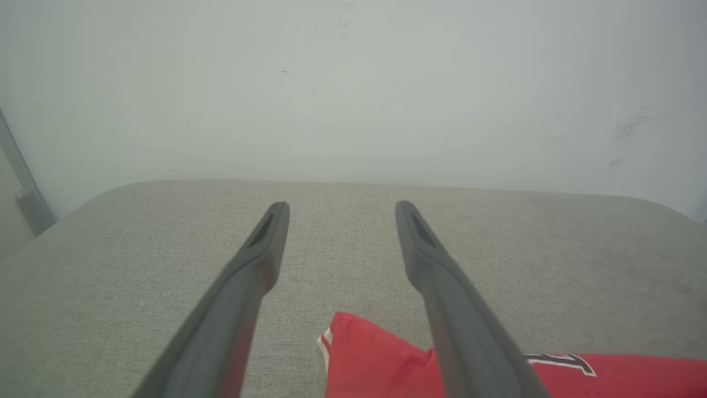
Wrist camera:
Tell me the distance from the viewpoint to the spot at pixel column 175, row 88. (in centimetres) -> Looks like 54 cm.
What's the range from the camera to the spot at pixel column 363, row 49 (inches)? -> Its depth is about 21 in.
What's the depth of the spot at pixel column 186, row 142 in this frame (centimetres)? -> Maybe 59 cm.
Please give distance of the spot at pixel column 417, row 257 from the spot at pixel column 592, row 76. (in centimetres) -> Just about 78 cm.
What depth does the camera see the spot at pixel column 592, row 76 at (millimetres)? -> 587 mm.
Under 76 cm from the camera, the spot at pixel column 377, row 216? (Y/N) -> Y
